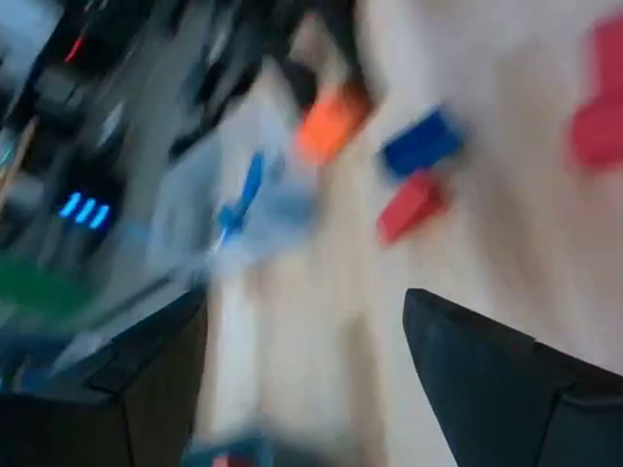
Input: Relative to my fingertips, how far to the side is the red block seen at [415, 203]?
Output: 103 mm to the right to line up with the red block seen at [415, 203].
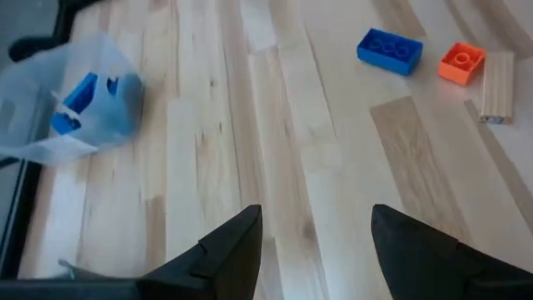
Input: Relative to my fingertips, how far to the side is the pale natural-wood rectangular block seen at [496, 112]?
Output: 184 mm to the right to line up with the pale natural-wood rectangular block seen at [496, 112].
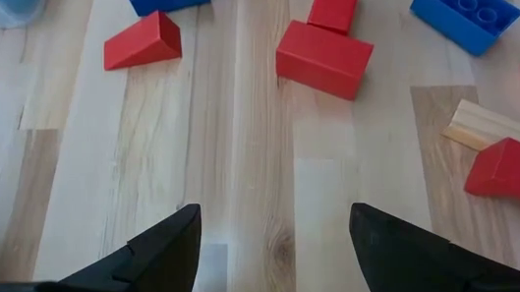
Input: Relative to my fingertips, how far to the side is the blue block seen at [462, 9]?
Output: 146 mm to the right to line up with the blue block seen at [462, 9].
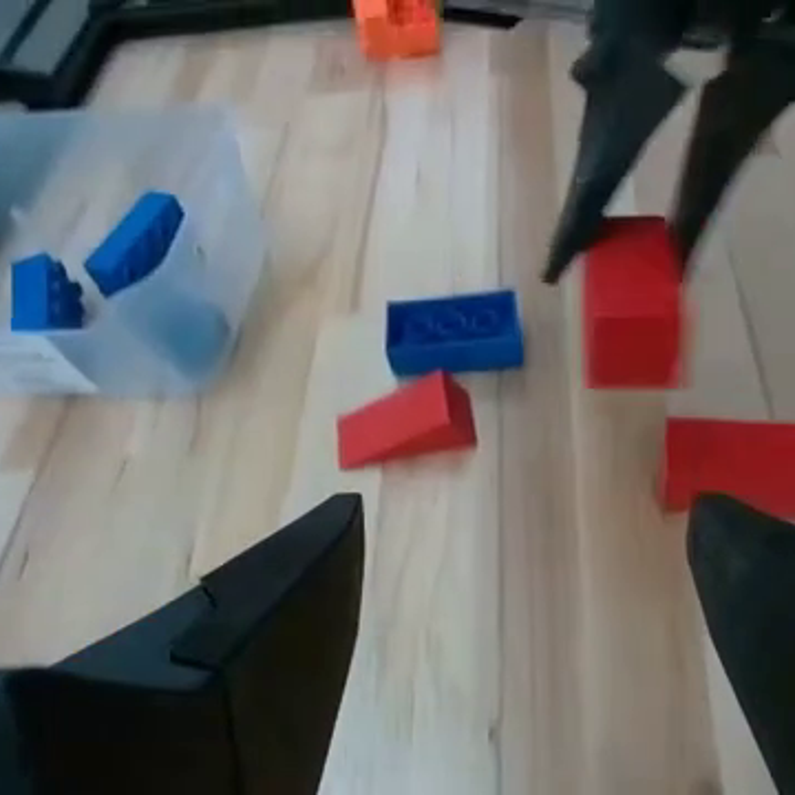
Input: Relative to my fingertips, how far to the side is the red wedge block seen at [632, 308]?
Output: 42 mm to the right to line up with the red wedge block seen at [632, 308].
